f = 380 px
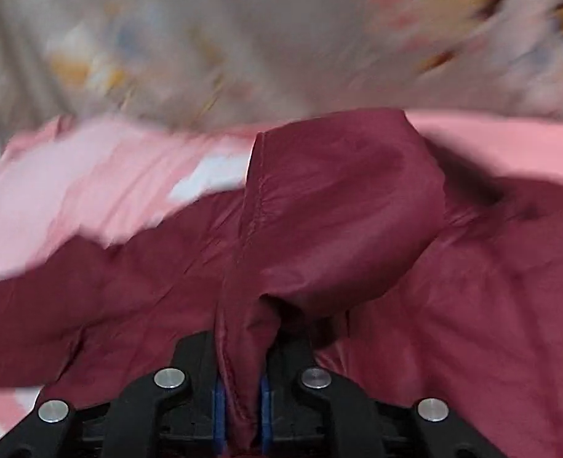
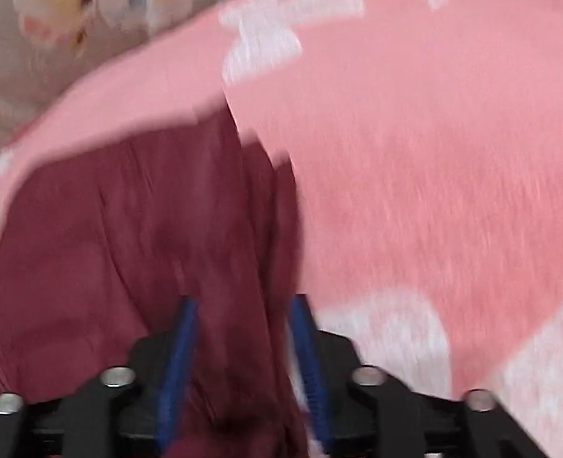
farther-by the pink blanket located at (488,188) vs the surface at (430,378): 2 in
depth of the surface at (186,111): 16 in
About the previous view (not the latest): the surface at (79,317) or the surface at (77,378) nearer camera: the surface at (77,378)
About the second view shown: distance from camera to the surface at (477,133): 9 in
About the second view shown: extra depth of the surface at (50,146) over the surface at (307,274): 12 in
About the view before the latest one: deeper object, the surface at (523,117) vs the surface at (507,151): the surface at (523,117)
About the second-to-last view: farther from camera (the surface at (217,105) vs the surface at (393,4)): the surface at (217,105)
